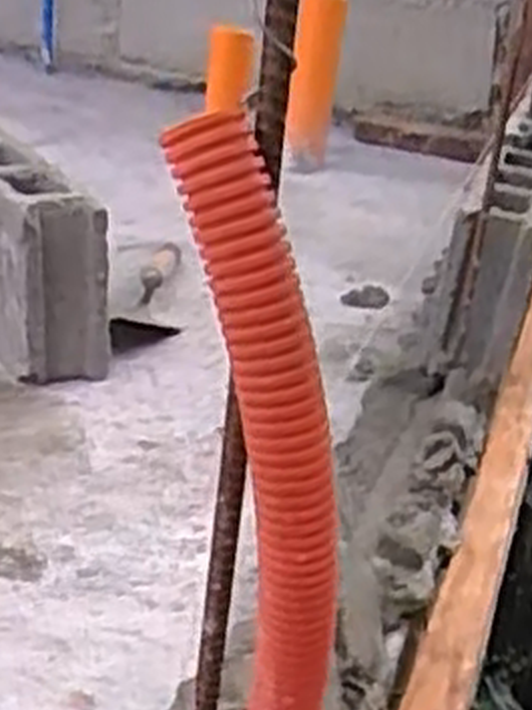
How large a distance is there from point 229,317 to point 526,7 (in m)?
2.535

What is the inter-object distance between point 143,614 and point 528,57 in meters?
2.132

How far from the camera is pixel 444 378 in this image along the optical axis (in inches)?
55.67

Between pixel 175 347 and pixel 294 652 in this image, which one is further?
pixel 175 347

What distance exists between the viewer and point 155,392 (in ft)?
4.623

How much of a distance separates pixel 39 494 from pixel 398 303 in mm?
745

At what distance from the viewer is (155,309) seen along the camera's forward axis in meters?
1.611

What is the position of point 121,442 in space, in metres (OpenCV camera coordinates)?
(-0.149, 0.091, 1.289)

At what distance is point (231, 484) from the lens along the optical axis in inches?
19.95

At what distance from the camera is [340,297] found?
180.8cm

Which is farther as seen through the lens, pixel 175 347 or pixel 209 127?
pixel 175 347

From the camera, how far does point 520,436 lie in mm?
1414

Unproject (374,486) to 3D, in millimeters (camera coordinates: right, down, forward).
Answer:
(106, 128, 1194)

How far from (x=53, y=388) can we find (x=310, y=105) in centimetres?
117.6

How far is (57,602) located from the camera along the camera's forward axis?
101.8 cm

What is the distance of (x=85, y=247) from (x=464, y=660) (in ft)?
2.082

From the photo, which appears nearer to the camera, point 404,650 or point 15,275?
point 404,650

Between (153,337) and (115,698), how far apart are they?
0.728m

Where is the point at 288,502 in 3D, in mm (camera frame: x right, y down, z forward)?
(9, 57, 472)

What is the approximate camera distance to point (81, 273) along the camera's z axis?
1370mm

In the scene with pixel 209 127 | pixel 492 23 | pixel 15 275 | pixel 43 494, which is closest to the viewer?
pixel 209 127

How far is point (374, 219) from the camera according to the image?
7.773ft

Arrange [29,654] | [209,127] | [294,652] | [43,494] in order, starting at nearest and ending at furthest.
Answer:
1. [209,127]
2. [294,652]
3. [29,654]
4. [43,494]
